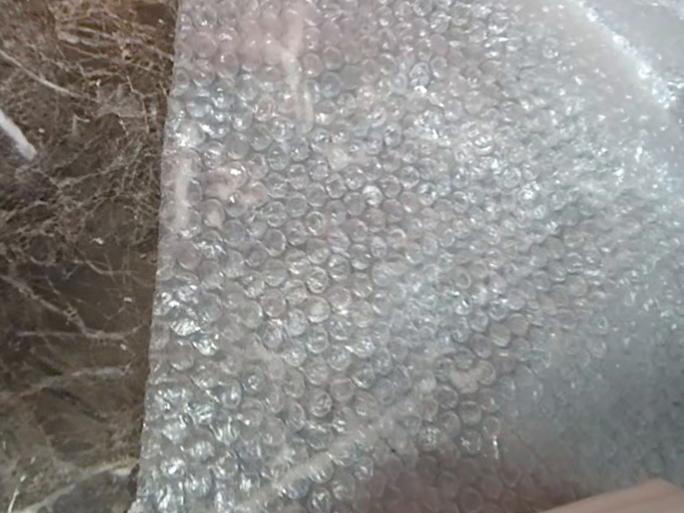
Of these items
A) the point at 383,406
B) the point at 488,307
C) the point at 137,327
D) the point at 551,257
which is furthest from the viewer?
the point at 551,257

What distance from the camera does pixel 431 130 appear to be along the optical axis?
28.9 cm

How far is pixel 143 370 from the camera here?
0.613ft

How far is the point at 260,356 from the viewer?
0.709ft

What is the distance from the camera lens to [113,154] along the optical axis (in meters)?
0.19

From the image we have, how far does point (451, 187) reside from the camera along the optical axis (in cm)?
29.2

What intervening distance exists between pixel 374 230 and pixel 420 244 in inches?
0.97

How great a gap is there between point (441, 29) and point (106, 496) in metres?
0.24

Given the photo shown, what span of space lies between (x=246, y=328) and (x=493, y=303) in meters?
0.13

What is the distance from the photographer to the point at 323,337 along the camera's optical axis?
0.23 meters

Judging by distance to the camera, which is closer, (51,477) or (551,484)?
(51,477)

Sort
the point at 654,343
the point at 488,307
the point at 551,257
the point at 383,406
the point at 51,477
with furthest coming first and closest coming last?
the point at 654,343 > the point at 551,257 > the point at 488,307 > the point at 383,406 > the point at 51,477

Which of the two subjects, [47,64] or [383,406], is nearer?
[47,64]

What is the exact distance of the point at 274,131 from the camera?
0.23 meters

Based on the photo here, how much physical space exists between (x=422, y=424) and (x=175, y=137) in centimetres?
14.4

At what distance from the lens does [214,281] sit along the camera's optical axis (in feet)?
0.68

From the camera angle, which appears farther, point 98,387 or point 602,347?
point 602,347

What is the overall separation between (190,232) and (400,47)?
0.14m

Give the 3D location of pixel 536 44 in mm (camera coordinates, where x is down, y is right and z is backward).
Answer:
(-104, 94, -349)

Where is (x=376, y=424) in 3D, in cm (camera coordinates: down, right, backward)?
(5.9, 1.0, -24.5)

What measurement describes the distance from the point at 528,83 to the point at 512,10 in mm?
37

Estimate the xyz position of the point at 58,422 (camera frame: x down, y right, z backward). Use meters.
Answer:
(0.047, -0.084, -0.167)

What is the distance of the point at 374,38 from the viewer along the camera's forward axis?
0.28m
